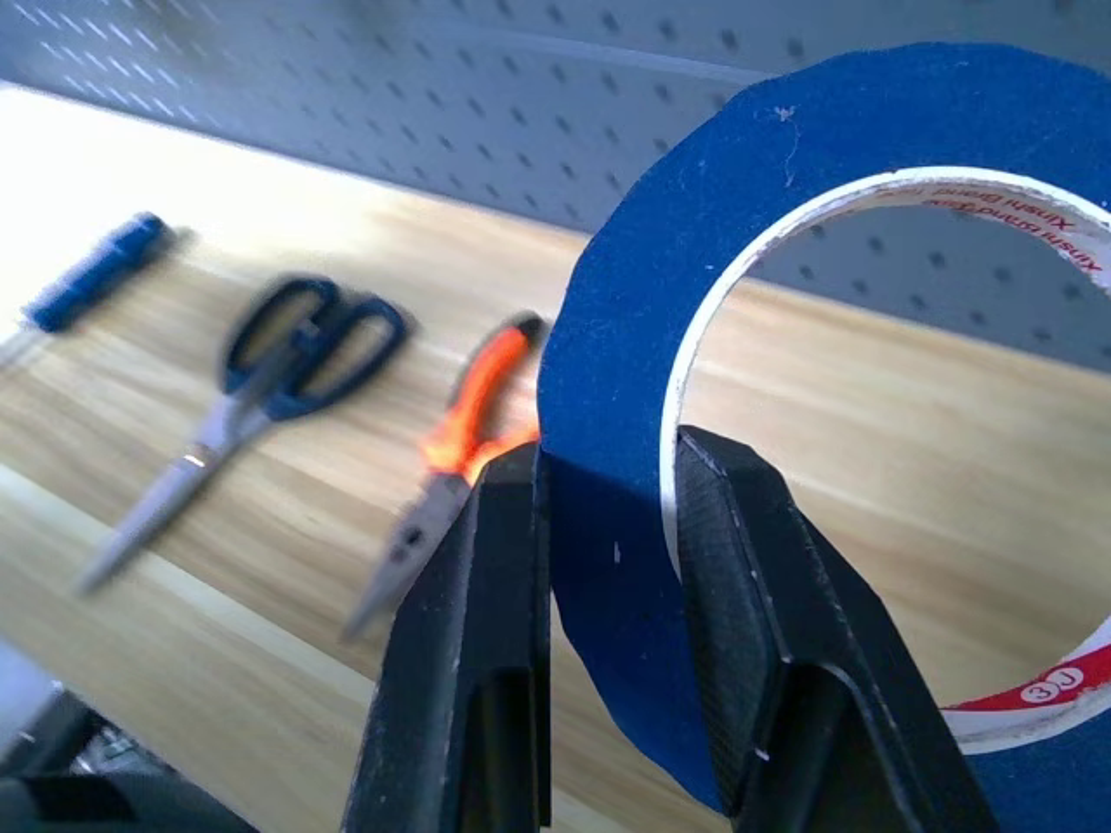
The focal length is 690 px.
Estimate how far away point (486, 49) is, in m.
0.30
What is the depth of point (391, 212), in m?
0.39
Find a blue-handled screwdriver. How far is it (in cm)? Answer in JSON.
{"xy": [136, 242], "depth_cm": 38.1}
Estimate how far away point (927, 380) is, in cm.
28.3
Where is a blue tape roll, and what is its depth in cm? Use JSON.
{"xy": [820, 129], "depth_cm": 10.1}
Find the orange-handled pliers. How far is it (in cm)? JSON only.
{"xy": [457, 452], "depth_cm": 26.8}
